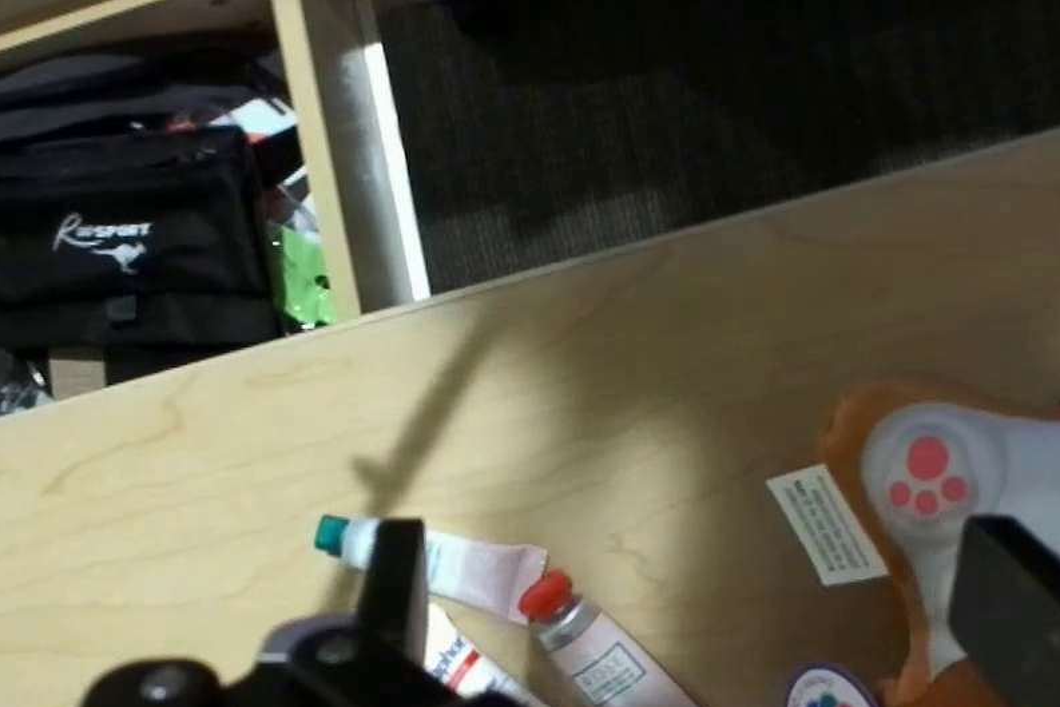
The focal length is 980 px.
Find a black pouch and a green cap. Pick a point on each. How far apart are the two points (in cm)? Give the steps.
Black pouch: at (107, 226), depth ≈ 49.0 cm
Green cap: at (332, 523), depth ≈ 29.7 cm
Offset in the image plane ≈ 20.1 cm
Depth offset = 49.0 − 29.7 = 19.3 cm
Distance = √(offset in the image plane² + depth offset²) = √(20.1² + 19.3²) = 27.9 cm
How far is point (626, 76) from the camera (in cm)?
105.5
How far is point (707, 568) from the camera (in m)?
0.29
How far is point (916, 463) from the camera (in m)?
0.23
